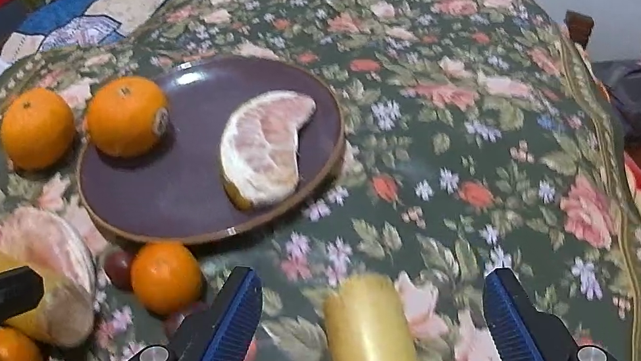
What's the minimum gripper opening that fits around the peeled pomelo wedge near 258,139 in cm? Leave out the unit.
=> 4.9
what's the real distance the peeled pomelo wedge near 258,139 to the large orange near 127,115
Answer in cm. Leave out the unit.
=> 9.4
